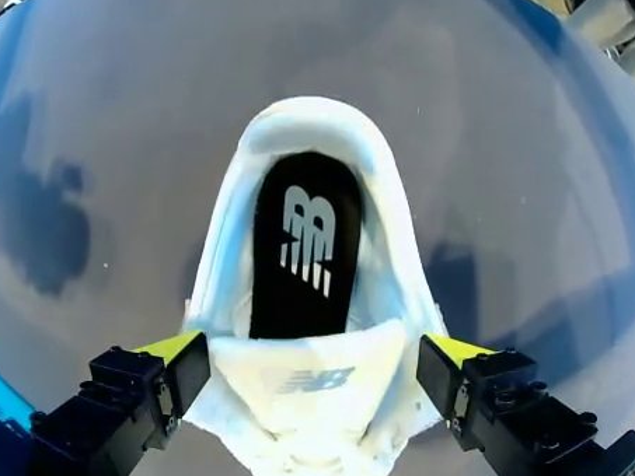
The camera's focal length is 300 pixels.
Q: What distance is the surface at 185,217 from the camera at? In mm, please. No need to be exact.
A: 203mm
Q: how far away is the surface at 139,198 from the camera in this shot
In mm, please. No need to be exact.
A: 202mm
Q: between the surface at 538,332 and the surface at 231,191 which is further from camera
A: the surface at 538,332
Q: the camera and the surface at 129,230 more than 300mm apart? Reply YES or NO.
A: NO
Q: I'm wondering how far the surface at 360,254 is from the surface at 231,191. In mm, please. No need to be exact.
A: 76mm
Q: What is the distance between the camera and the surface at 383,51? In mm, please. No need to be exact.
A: 204mm
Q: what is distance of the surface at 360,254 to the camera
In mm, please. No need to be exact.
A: 158mm
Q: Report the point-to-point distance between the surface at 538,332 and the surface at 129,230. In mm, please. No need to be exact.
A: 367mm
